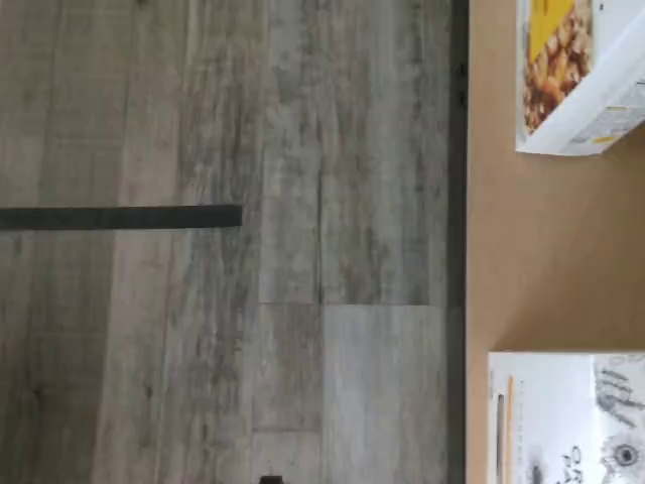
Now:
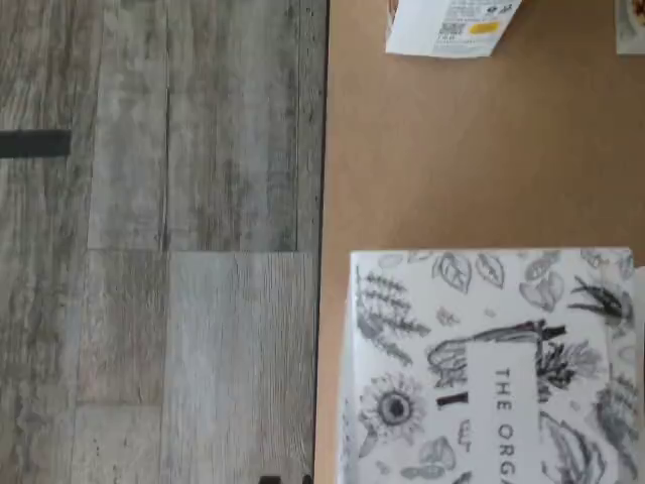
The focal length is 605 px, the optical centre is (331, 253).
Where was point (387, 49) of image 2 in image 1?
[517, 149]
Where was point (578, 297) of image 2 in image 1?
out of view
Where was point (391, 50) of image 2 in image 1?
[522, 150]
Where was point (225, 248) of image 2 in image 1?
[369, 302]
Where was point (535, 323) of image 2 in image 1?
out of view
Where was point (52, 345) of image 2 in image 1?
[232, 382]
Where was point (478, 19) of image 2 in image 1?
[601, 135]
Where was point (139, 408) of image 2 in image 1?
[303, 435]
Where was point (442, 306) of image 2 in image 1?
out of view
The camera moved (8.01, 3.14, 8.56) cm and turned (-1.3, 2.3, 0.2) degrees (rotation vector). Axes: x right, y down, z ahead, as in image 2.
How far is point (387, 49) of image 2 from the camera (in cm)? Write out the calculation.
Match in image 1: (517, 149)
Lens distortion: small
Corrected for the turn = (517, 149) rotated by (1.3, -2.3, -0.2) degrees = (491, 135)
Shift in x = 491 - 387 = 104 px
Pixels from centre = 491 - 331 = 160 px
Depth = (focal length * move right - pixels from centre * move ahead) / shift = (605 * 8.01 - 160 * 8.56) / 104 = (4846.05 - 1369.6) / 104 = 3476.45 / 104 = 33.4 cm
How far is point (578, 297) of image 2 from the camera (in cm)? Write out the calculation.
Match in image 1: out of view, so can't triangulate
Depth ≈ 13.4 cm
